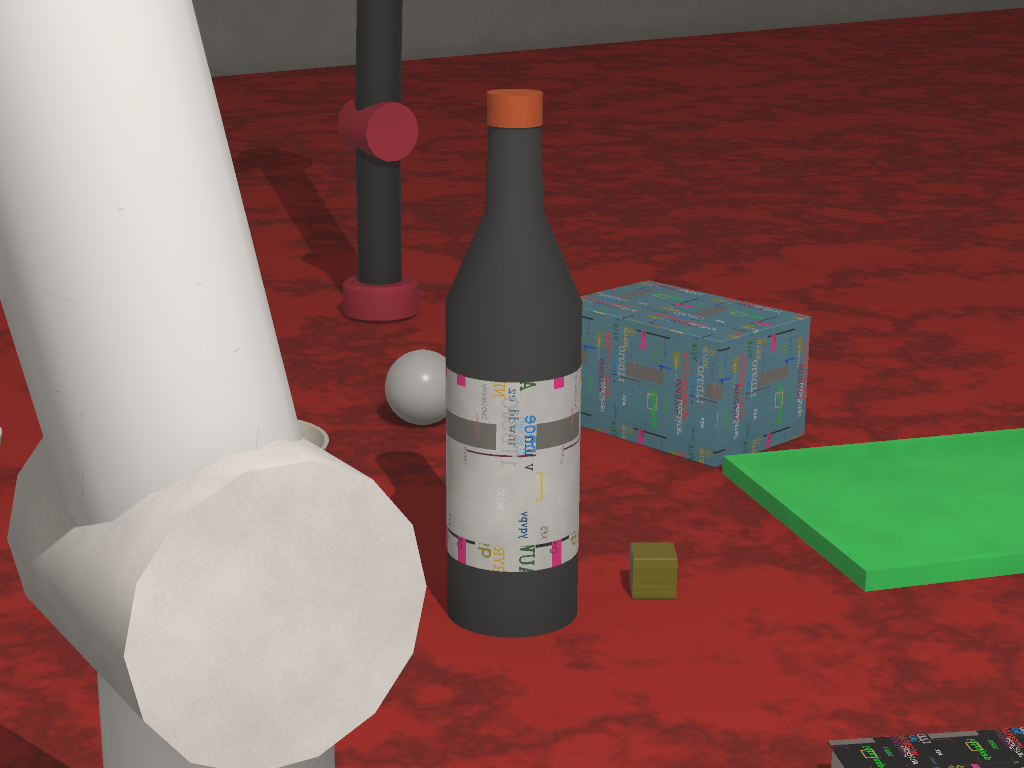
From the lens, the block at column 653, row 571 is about 104.8 cm away.
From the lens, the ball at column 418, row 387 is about 134.2 cm away.
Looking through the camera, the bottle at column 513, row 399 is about 96.1 cm away.
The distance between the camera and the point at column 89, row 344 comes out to 51.4 cm.
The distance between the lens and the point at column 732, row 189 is 235.5 cm.
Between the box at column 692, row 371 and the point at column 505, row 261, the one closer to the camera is the point at column 505, row 261.
